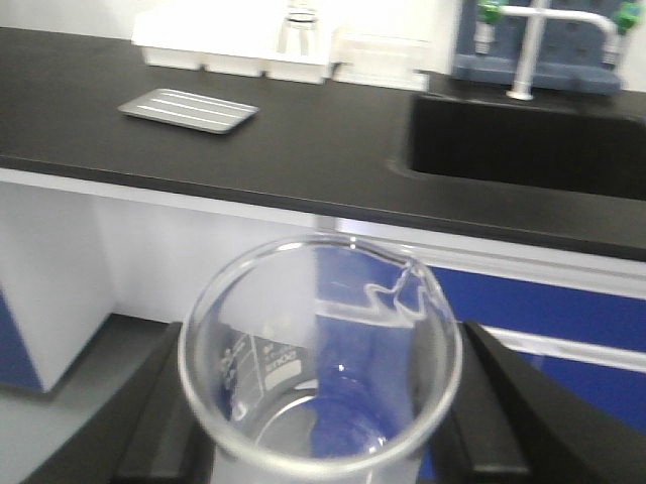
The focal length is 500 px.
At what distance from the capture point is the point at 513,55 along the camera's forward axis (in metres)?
1.28

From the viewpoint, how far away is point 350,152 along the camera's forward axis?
0.90 m

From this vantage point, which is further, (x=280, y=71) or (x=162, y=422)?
(x=280, y=71)

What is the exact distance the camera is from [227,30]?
1.33 metres

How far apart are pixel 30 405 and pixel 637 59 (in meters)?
1.76

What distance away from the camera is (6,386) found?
1.34 meters

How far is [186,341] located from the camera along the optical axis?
10.0 centimetres

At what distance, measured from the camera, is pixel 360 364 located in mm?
125

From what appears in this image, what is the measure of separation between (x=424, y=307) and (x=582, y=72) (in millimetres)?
1330

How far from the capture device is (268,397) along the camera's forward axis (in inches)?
4.78

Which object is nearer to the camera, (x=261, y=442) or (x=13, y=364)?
(x=261, y=442)

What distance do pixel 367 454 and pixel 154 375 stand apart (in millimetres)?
42

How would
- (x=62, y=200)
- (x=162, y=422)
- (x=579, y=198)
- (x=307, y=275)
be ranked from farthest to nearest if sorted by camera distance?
(x=62, y=200)
(x=579, y=198)
(x=307, y=275)
(x=162, y=422)

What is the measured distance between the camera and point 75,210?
1252 millimetres

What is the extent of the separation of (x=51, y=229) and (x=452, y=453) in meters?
1.27

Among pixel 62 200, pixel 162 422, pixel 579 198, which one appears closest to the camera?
pixel 162 422

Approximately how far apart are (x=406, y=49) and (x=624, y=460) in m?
1.24

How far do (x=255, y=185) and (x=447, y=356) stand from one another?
2.293 ft

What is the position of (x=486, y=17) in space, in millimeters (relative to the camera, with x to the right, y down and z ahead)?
(315, -403, 969)

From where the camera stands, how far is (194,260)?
1.36m

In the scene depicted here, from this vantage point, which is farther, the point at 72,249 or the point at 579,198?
the point at 72,249

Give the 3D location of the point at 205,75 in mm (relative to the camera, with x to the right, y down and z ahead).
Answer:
(-282, -364, 1205)

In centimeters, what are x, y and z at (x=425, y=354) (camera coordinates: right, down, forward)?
(2.3, 2.9, 11.1)
